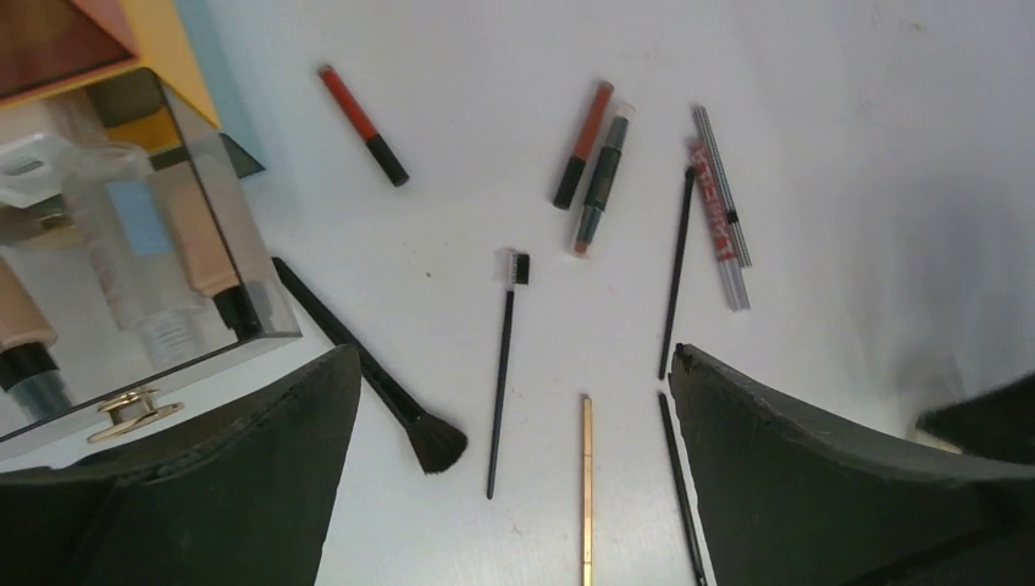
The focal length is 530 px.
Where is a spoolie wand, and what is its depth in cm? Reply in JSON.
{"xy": [503, 368], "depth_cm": 37.7}
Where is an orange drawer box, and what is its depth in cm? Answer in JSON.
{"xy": [75, 42], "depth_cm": 21.5}
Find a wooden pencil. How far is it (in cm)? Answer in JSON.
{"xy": [587, 490], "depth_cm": 37.2}
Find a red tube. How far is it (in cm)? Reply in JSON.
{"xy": [363, 122], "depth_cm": 38.1}
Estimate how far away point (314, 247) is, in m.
0.38
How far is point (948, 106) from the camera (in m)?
0.43
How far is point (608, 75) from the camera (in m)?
0.41
